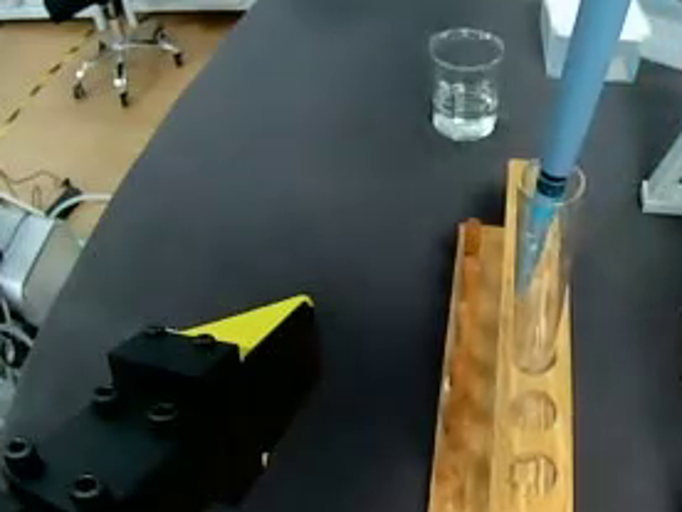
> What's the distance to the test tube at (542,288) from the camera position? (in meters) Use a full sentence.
Relative to the camera, the test tube at (542,288) sits at a depth of 0.177 m.
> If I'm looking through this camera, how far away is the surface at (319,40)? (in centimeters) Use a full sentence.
From the viewpoint of this photo, the surface at (319,40) is 58.8 cm away.
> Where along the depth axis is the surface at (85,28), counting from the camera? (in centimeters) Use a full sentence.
The distance from the camera to the surface at (85,28) is 240.0 cm.
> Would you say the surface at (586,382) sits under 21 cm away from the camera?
Nope.
